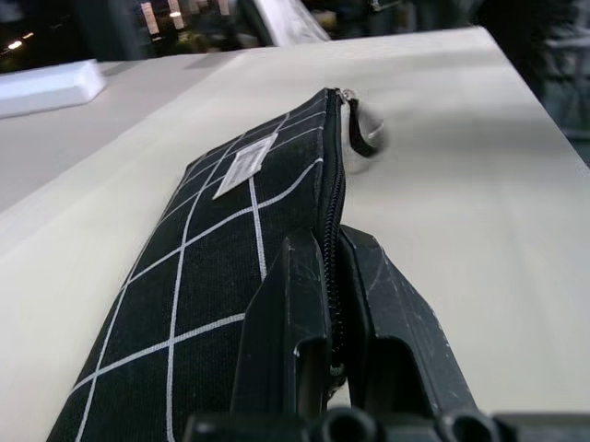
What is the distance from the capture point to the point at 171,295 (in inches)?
5.61

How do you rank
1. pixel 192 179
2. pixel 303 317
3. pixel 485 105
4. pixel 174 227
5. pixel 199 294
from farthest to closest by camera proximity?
pixel 485 105 > pixel 192 179 > pixel 174 227 > pixel 199 294 > pixel 303 317

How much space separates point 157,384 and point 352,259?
0.270 feet

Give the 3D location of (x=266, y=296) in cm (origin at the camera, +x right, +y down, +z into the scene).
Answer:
(-0.5, 1.4, 6.9)

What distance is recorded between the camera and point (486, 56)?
1.527 feet

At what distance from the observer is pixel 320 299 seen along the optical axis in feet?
0.214

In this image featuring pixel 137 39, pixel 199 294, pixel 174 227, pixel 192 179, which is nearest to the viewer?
pixel 199 294

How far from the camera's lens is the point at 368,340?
0.061m

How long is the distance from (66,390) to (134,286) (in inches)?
1.91

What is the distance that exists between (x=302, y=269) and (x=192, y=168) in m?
0.215

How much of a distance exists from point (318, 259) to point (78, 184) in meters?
0.297

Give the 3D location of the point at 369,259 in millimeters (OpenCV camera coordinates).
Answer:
(15, 8, 75)

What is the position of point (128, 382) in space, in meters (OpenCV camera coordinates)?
(-0.057, 0.056, 0.124)

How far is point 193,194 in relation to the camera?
20.8 cm

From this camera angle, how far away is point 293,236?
0.268ft

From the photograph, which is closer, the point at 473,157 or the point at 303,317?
the point at 303,317

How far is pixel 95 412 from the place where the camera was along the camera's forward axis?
0.402 feet

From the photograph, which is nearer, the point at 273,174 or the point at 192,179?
the point at 273,174

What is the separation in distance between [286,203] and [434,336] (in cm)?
7.6

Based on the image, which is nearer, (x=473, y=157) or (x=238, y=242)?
(x=238, y=242)

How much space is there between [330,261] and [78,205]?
25.6 cm

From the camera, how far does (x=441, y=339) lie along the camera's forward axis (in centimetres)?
6.4

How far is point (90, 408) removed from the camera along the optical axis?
0.411 feet
